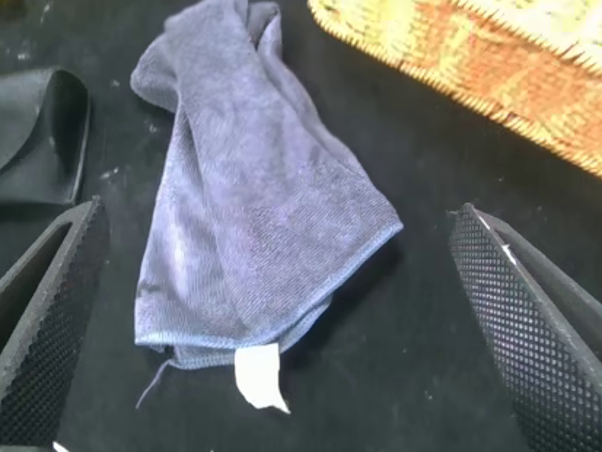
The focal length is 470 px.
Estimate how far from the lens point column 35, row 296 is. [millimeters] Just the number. 86
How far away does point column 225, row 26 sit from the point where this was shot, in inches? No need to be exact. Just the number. 9
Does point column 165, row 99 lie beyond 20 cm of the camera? yes
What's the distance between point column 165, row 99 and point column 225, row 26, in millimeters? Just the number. 54
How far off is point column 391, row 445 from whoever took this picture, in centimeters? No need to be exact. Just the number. 22
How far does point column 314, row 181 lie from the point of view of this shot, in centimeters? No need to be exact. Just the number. 24
